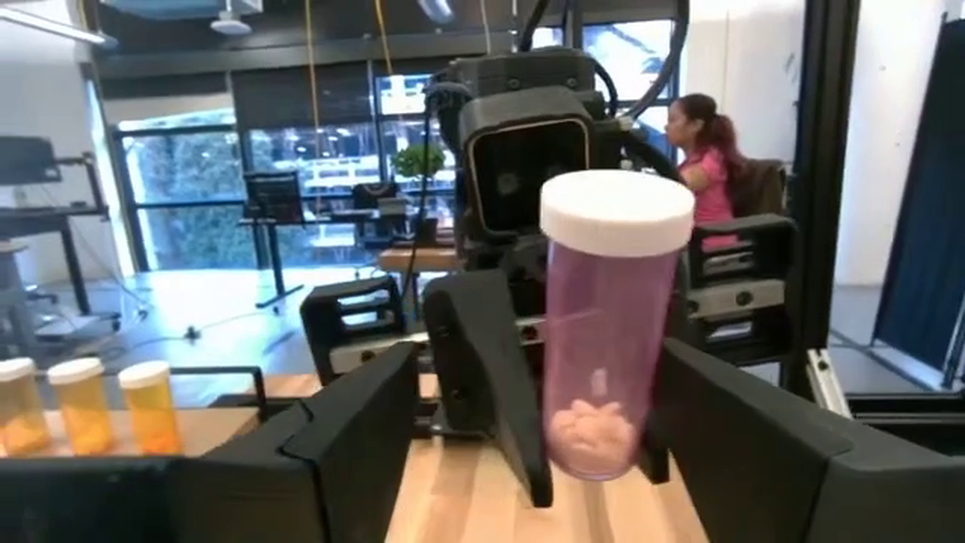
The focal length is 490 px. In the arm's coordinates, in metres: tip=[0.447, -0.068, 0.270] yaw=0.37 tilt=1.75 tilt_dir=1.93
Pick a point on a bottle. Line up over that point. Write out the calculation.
Bottle: at (605, 332)
Spot straight below the gripper: (534, 450)
Offset right in the image: about 0.012 m
Offset up in the image: about -0.019 m, ignoring height (the point only appears above the landing spot because of the viewpoint)
Image right, in the arm's axes = (cos(yaw), sin(yaw)) = (cos(0.37), sin(0.37)) = (0.932, 0.362)
Image up, in the arm's axes = (-sin(yaw), cos(yaw)) = (-0.362, 0.932)
Move = offset right * image right + offset up * image up = 0.012 * (0.932, 0.362) + (-0.019) * (-0.362, 0.932) = (0.018, -0.013) m
Goal = tip + move = (0.447, -0.068) + (0.018, -0.013) = (0.465, -0.081) m
Distance to move = sqrt(0.018^2 + (-0.013)^2) = 0.022 m
Lined up before moving (within 0.02 m)? 0.022 >= 0.02, so no
